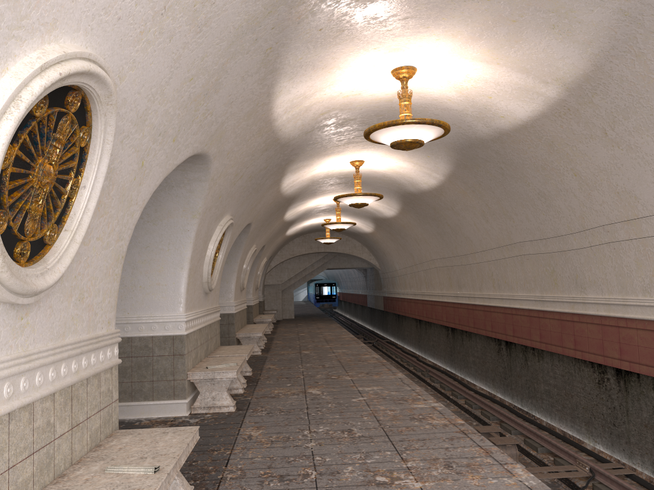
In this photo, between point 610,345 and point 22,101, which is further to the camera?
point 610,345

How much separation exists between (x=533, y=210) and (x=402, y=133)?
372cm

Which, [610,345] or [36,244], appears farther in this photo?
[610,345]

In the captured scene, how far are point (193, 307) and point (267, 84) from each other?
3.42m

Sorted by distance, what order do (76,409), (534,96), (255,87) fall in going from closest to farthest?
1. (76,409)
2. (255,87)
3. (534,96)

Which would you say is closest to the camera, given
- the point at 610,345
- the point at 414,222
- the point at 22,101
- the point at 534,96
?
the point at 22,101

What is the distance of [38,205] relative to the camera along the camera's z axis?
8.84 feet

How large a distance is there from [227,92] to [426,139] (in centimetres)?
259

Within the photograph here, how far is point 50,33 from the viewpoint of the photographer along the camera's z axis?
234 cm

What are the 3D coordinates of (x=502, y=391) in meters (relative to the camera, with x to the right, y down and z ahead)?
(3.70, 3.09, 11.95)

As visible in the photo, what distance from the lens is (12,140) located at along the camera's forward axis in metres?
3.02

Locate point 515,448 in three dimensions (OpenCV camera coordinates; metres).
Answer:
(2.69, 2.92, 8.11)

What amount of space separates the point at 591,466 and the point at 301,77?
19.0 ft

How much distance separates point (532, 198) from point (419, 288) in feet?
34.0

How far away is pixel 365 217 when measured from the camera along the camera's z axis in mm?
19199

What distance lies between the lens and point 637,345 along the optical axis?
705 centimetres

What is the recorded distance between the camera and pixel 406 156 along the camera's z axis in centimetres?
1070

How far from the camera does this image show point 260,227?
44.3ft

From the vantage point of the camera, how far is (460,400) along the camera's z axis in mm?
12046

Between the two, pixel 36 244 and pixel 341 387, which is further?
pixel 341 387

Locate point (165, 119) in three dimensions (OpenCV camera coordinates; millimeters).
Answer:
(-1163, -905, 4086)

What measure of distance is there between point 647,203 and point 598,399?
10.7 feet

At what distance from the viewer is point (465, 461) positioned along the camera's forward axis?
15.5 feet
